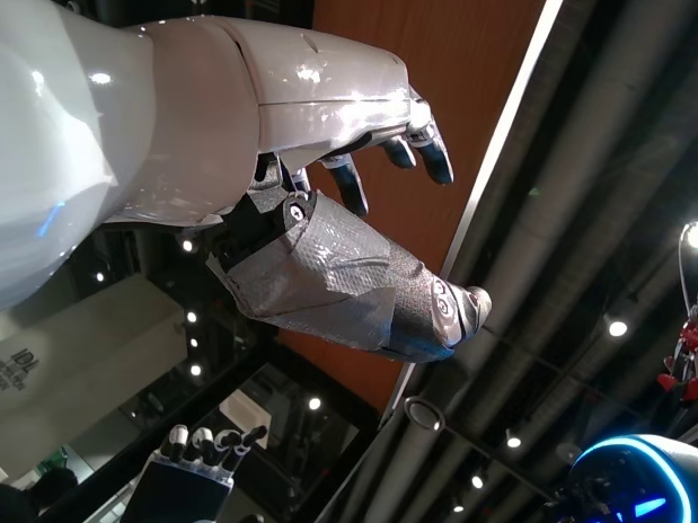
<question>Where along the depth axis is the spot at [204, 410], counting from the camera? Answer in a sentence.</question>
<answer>Looking through the camera, the spot at [204, 410] is about 822 mm away.</answer>
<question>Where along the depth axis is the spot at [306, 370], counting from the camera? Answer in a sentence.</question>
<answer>Looking through the camera, the spot at [306, 370] is about 914 mm away.</answer>
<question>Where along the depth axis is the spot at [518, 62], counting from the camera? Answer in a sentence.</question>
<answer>Looking through the camera, the spot at [518, 62] is about 413 mm away.</answer>
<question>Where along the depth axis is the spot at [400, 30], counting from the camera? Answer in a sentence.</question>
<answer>Looking through the camera, the spot at [400, 30] is about 478 mm away.</answer>
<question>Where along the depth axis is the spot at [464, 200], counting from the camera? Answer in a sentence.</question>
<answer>Looking through the camera, the spot at [464, 200] is about 508 mm away.</answer>
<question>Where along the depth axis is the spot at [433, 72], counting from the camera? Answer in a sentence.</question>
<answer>Looking through the camera, the spot at [433, 72] is about 473 mm away.</answer>
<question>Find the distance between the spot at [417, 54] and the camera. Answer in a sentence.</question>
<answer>The range from the camera to the spot at [417, 54] is 478 mm.</answer>
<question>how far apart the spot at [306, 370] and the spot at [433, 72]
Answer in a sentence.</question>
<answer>The distance of the spot at [306, 370] from the spot at [433, 72] is about 636 mm.</answer>
